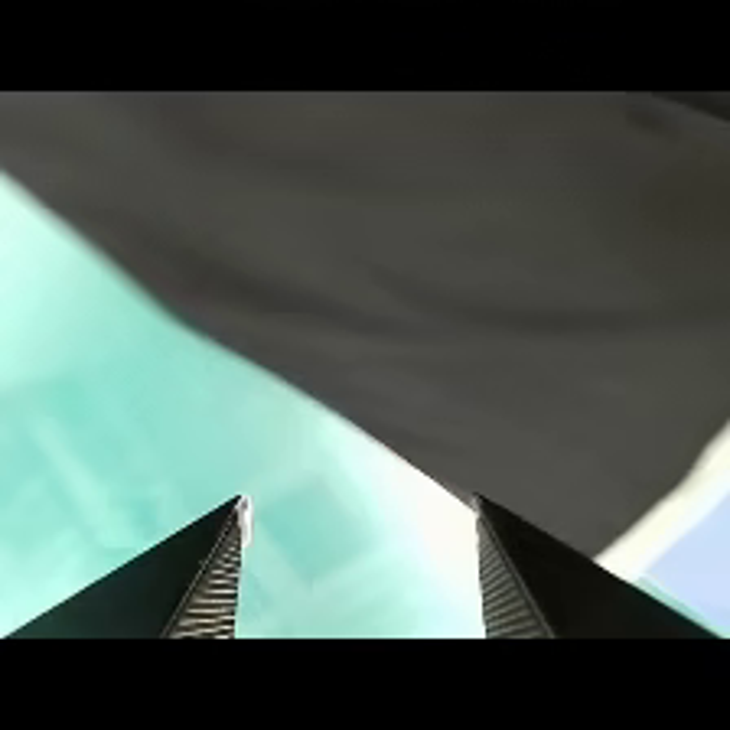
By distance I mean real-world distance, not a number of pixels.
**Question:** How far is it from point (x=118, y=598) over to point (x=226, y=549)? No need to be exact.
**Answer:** The direct distance between point (x=118, y=598) and point (x=226, y=549) works out to 3 centimetres.

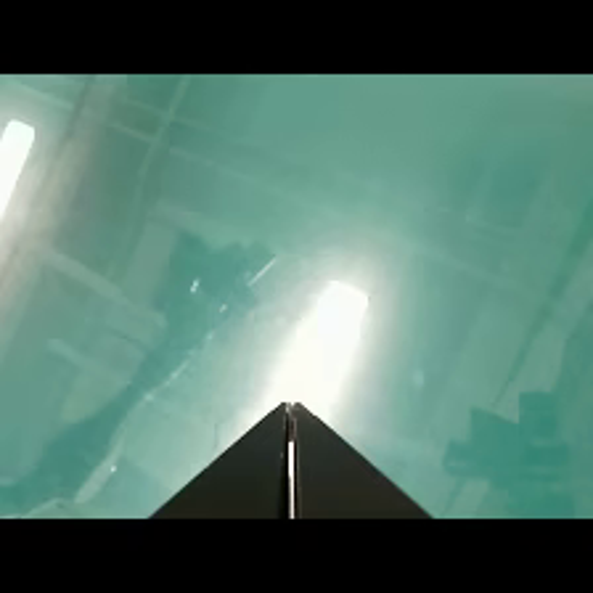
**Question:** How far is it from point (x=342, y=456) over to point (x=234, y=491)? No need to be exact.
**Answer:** The direct distance between point (x=342, y=456) and point (x=234, y=491) works out to 3 centimetres.

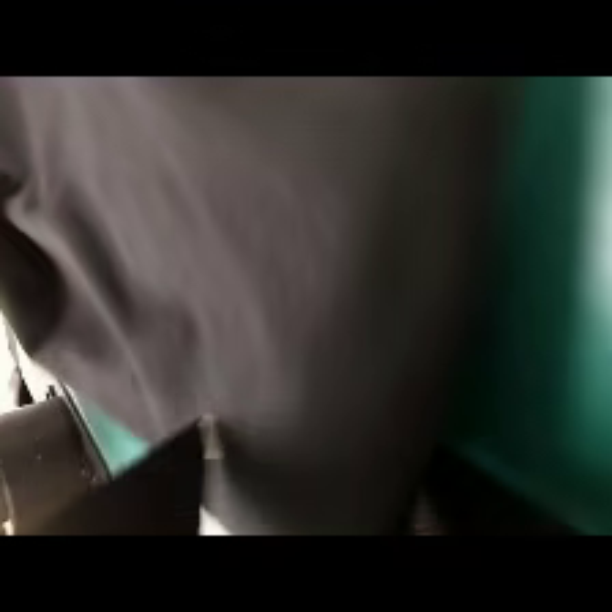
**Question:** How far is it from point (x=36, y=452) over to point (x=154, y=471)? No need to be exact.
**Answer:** The direct distance between point (x=36, y=452) and point (x=154, y=471) works out to 45 centimetres.

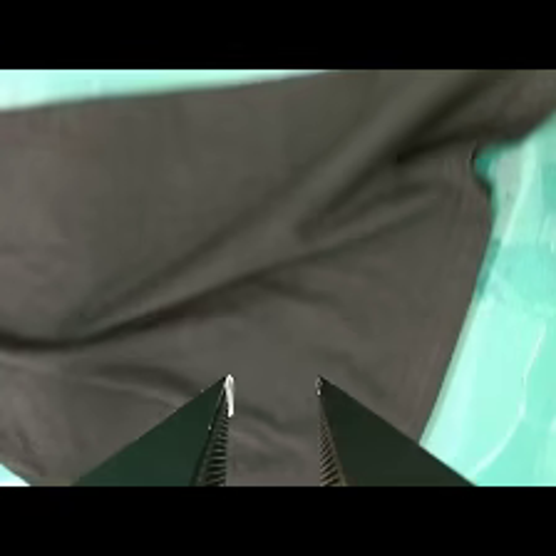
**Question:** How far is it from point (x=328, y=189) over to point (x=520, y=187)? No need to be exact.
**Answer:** The direct distance between point (x=328, y=189) and point (x=520, y=187) works out to 10 centimetres.

